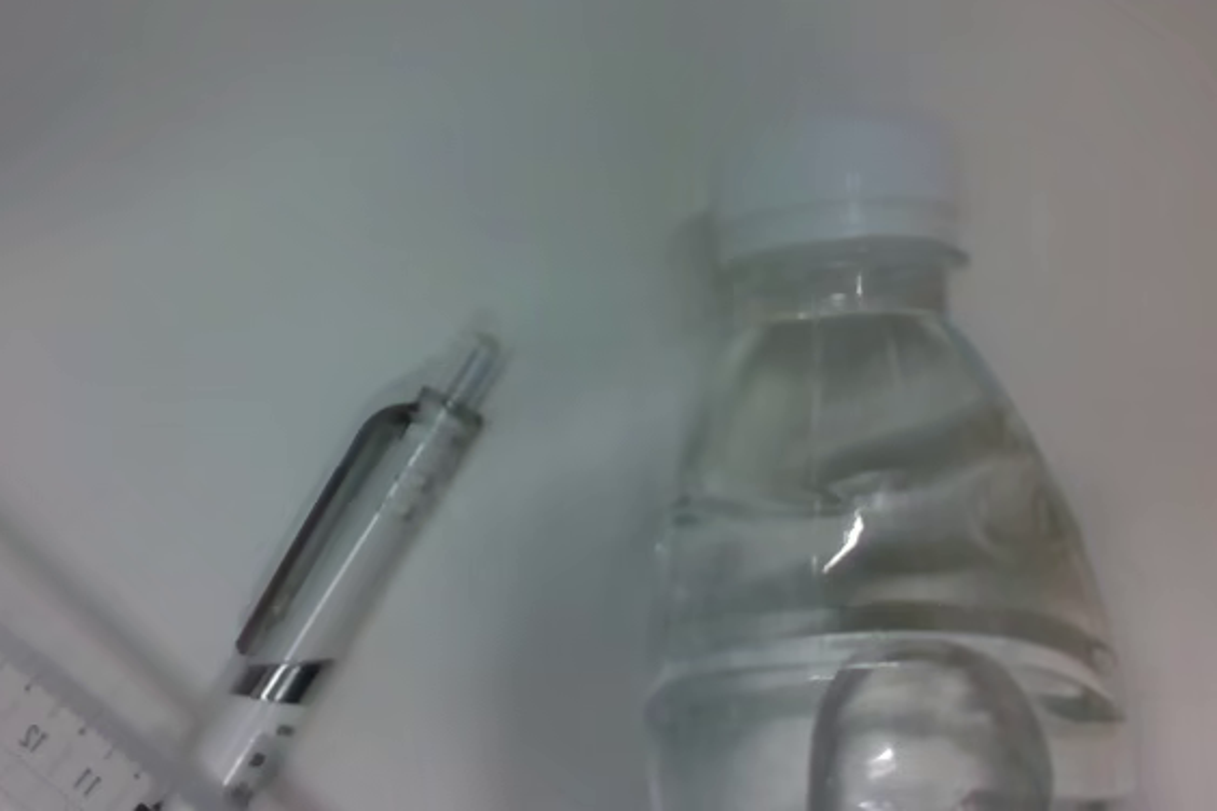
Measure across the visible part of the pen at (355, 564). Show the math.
True size ≈ 1.7 cm
Opposite edges: (297, 529), (388, 584)
Apparent size = √((388 - 297)² + (584 - 529)²) = 106 px
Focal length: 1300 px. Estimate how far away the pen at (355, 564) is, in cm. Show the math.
Distance from the camera = focal length · true size / apparent size = 1300 · 1.7 / 106 = 20.8 cm
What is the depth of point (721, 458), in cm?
20.4
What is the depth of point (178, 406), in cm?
21.2
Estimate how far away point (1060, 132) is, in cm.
21.4
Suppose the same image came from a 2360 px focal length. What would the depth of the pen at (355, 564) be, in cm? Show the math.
Distance from the camera = focal length · true size / apparent size = 2360 · 1.7 / 106 = 37.8 cm
